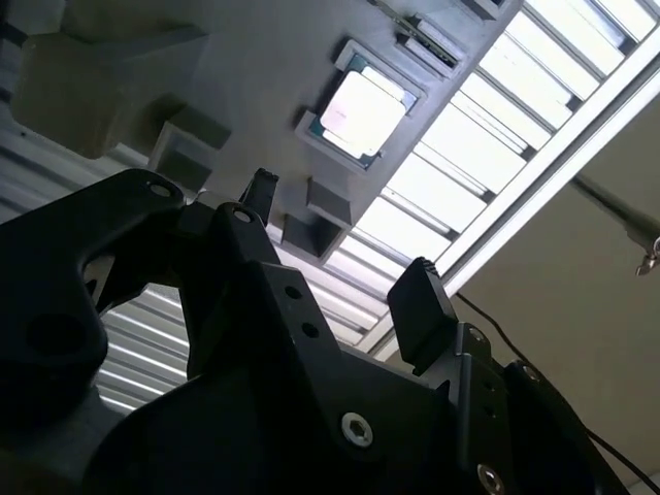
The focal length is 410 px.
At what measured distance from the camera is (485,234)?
0.32 meters

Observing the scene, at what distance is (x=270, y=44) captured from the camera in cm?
23.9

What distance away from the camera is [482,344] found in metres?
0.12

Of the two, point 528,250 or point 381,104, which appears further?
point 528,250

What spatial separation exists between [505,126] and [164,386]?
15.05 inches

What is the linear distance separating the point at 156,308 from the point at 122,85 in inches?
10.42

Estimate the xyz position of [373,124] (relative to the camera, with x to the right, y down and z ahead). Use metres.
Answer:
(0.027, -0.075, 0.251)

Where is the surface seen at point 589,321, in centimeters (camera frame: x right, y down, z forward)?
(95.5, 27.3, 148.4)

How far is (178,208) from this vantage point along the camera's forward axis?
9.8 cm

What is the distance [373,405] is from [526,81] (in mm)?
262

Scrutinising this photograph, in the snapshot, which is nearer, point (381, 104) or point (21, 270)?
point (21, 270)

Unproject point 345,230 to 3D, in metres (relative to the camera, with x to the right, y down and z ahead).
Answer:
(0.011, -0.010, 0.263)

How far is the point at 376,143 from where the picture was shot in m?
0.26

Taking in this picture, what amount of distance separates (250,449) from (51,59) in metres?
0.12

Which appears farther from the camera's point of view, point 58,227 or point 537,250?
point 537,250

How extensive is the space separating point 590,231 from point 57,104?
148.1cm

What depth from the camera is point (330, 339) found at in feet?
0.26

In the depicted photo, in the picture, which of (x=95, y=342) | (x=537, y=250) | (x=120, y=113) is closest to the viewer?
(x=95, y=342)

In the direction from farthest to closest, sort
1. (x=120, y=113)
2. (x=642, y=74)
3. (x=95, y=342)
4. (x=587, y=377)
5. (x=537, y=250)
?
(x=587, y=377) > (x=537, y=250) > (x=642, y=74) > (x=120, y=113) > (x=95, y=342)

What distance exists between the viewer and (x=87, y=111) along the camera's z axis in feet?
0.41

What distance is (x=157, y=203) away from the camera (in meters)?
0.09

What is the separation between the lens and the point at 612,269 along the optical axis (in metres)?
1.36

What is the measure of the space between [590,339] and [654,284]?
0.968ft
